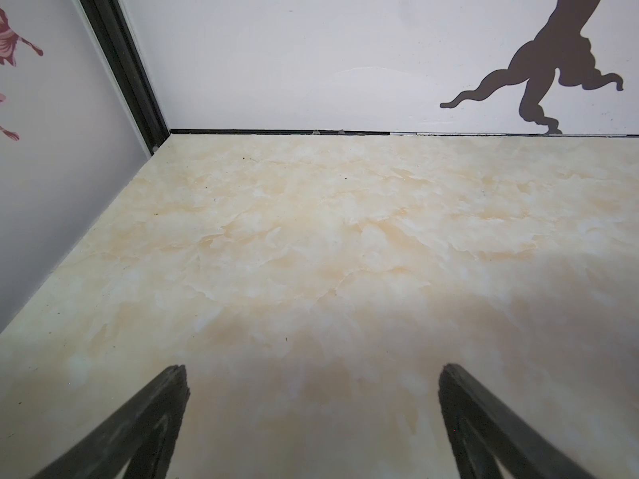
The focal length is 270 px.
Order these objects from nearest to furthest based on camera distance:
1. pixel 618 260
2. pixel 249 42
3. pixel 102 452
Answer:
pixel 102 452, pixel 618 260, pixel 249 42

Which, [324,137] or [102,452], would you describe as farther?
[324,137]

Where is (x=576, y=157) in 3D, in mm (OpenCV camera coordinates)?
(346, -105, 371)

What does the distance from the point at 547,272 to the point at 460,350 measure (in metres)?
0.120

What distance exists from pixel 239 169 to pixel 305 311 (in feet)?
0.670

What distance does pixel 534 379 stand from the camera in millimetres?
185

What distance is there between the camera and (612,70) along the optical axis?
0.375 m

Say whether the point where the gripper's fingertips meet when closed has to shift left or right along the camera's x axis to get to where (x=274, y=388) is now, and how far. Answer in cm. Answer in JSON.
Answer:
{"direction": "left", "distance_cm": 2.5}

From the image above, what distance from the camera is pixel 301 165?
1.116ft

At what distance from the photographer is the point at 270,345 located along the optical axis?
19.1 cm

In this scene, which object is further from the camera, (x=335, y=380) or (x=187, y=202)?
(x=187, y=202)

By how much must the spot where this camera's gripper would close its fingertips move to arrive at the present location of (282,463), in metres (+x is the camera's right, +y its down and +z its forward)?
(-0.017, 0.068, 0.053)

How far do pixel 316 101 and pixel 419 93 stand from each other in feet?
0.501

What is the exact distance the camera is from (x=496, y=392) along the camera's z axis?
17.9 centimetres

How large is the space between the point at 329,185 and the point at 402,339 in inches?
7.08

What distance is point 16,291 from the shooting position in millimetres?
247

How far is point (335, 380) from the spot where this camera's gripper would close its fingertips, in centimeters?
9.1

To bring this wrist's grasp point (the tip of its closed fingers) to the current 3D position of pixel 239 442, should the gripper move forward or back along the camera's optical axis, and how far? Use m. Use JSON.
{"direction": "forward", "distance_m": 0.058}

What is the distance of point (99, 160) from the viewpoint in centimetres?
33.1

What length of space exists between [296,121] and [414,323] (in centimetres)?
33.8

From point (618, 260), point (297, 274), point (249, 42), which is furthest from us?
point (249, 42)

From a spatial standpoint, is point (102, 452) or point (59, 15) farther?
point (59, 15)

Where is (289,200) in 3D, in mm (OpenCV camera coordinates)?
(-34, -41, 295)

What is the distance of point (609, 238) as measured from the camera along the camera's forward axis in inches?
10.70

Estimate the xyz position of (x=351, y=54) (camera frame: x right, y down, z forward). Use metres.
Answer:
(0.044, -0.241, 0.364)

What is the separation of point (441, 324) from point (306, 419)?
0.379ft

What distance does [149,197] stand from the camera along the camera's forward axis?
293 millimetres
